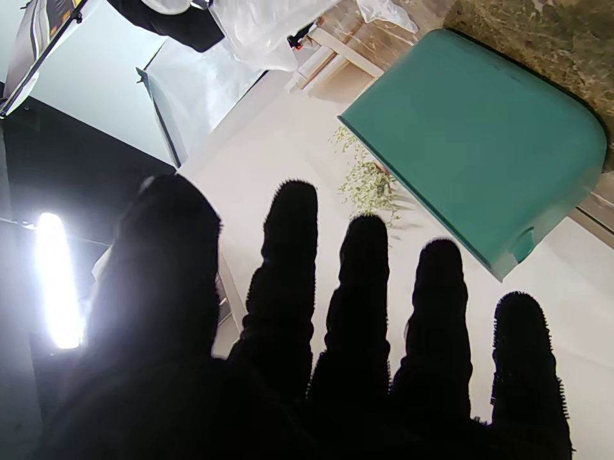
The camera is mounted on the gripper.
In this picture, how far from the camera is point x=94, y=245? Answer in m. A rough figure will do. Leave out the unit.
2.74
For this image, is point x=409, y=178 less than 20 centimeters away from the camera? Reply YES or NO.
NO
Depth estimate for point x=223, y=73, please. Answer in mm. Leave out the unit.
2419
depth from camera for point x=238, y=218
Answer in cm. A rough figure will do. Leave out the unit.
103
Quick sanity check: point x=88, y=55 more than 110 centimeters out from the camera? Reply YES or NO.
YES
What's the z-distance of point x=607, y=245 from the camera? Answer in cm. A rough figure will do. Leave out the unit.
48
